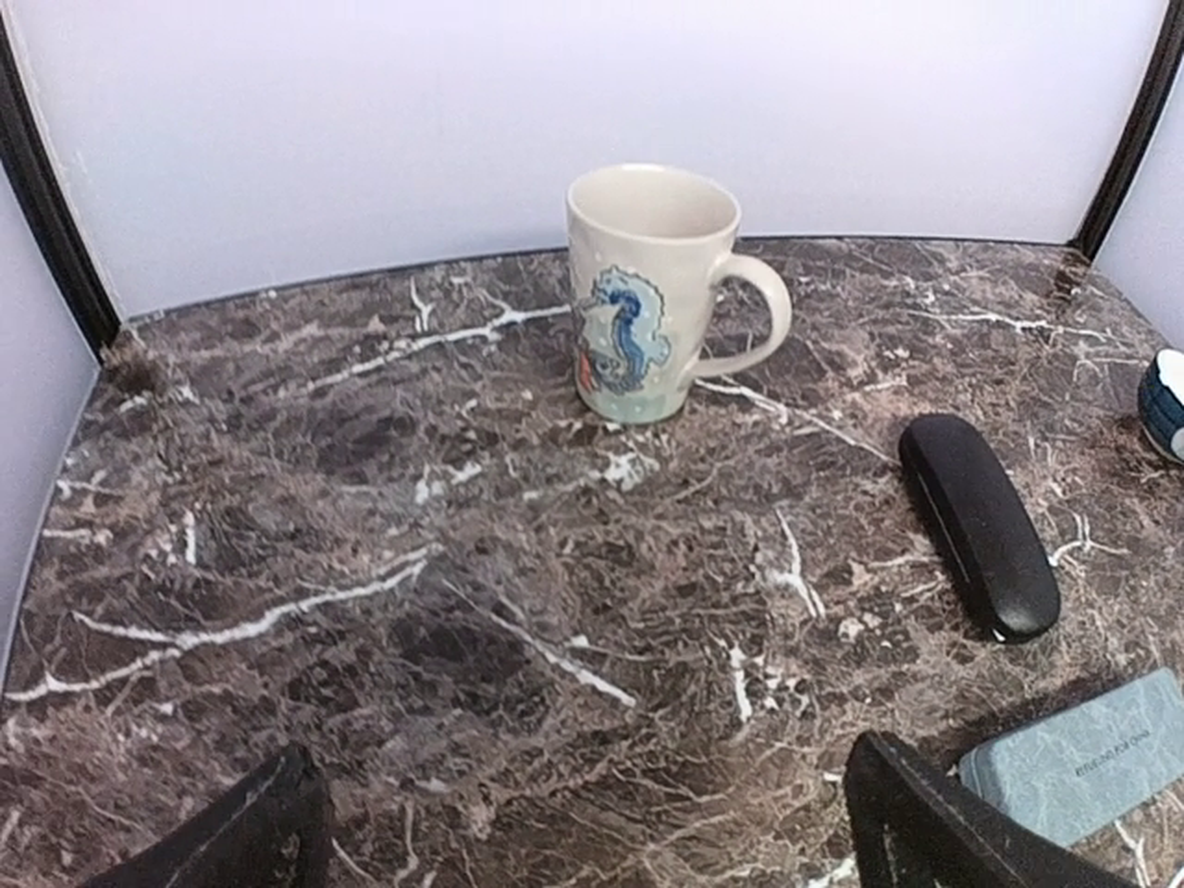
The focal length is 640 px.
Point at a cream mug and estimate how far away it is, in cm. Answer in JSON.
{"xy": [642, 359], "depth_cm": 35.3}
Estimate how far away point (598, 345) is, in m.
0.357
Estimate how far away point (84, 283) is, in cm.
44.2
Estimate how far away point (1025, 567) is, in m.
0.293
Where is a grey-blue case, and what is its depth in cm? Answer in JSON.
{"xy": [1075, 768], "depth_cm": 21.4}
